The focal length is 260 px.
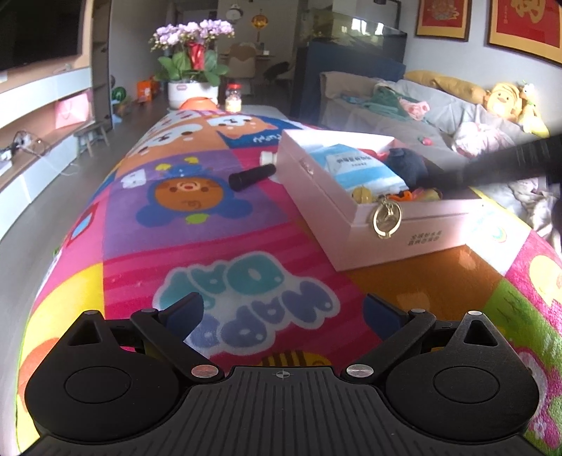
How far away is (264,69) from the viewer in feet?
11.780

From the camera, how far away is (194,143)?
1.311ft

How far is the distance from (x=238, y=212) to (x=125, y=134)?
2.442 meters

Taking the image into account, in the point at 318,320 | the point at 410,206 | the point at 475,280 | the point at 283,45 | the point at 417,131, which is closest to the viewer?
the point at 318,320

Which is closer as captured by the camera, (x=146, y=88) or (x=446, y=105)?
(x=446, y=105)

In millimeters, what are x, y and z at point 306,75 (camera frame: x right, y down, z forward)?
(213, -1315, 1937)

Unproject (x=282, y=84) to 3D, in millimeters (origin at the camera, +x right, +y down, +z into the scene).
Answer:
(20, -2195, 3506)

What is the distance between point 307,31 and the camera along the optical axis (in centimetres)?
205.3

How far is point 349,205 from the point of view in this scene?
19.8 centimetres

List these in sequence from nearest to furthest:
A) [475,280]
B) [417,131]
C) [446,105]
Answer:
[475,280], [417,131], [446,105]

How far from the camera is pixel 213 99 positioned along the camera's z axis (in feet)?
3.613

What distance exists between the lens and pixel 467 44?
118.9cm

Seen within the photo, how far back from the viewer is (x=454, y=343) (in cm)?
6.4

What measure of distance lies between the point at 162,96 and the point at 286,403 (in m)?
4.598

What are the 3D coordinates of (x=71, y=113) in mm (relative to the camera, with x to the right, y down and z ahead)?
(-1796, -1003, 1528)

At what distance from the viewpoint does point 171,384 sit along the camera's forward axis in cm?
5.3

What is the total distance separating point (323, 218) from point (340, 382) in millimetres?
192

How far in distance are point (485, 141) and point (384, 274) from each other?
116.6 cm

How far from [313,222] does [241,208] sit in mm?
82

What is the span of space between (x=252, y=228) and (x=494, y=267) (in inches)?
11.90

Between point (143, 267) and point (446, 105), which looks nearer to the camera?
point (143, 267)

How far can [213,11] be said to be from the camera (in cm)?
395.2

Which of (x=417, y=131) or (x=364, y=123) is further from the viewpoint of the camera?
(x=364, y=123)
